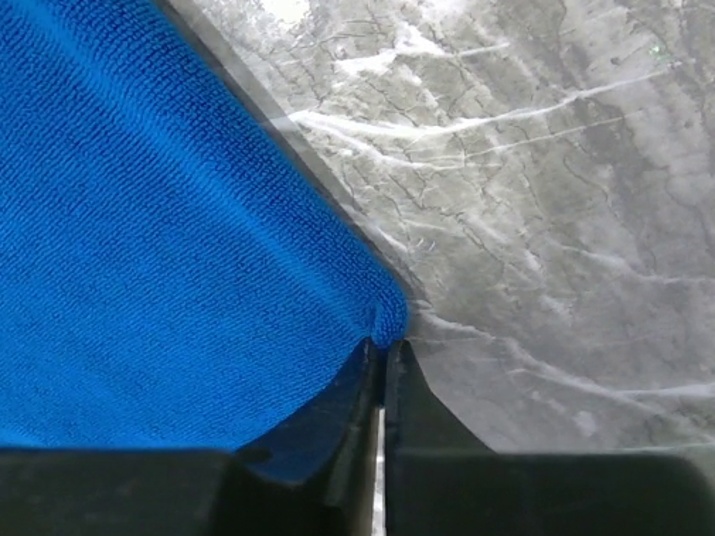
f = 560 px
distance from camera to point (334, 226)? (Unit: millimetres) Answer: 134 millimetres
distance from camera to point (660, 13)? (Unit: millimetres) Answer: 96 millimetres
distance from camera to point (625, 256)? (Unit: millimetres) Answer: 119 millimetres
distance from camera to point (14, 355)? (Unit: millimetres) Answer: 187 millimetres
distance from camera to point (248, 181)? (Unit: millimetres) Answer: 133 millimetres
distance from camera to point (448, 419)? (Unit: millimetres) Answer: 88 millimetres
